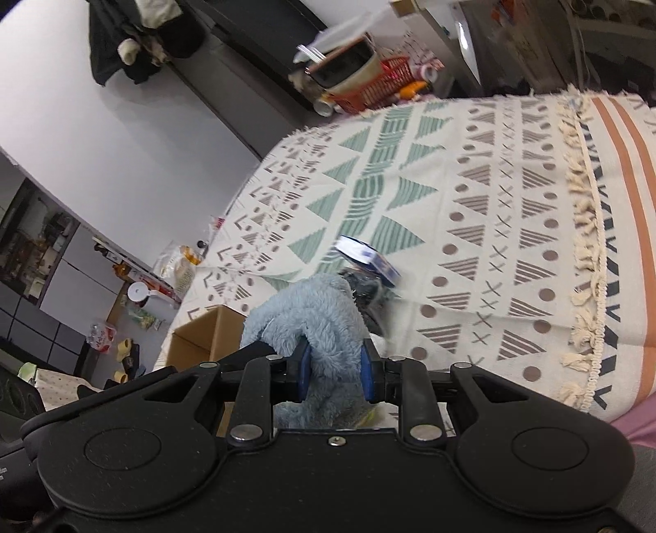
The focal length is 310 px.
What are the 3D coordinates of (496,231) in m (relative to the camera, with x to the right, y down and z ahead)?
(0.182, -0.044, 0.315)

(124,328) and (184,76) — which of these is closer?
(184,76)

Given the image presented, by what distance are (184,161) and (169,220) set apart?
32.0 cm

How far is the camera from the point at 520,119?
35.8 cm

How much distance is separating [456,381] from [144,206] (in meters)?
1.562

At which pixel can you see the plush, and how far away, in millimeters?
(316, 312), 142 millimeters

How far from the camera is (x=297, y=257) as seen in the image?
1.607 ft

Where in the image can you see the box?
(205, 340)

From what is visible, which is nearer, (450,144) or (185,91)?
(450,144)

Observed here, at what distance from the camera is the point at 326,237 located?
47.0cm

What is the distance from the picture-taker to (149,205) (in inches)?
50.06

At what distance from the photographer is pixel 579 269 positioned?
23.5 centimetres

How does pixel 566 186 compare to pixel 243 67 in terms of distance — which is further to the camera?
pixel 243 67

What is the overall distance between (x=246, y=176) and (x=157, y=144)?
0.573 m

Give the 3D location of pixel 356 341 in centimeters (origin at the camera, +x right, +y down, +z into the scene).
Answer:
(0.9, 3.1, 13.2)

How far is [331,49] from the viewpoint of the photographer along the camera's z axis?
2.014 feet

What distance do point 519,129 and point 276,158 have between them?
0.550 metres

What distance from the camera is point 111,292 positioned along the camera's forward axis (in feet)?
6.727

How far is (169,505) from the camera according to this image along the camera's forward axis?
0.105ft

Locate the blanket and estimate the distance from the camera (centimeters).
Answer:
[472,197], 35.0 centimeters

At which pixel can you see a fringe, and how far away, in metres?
(586, 263), 0.228 metres
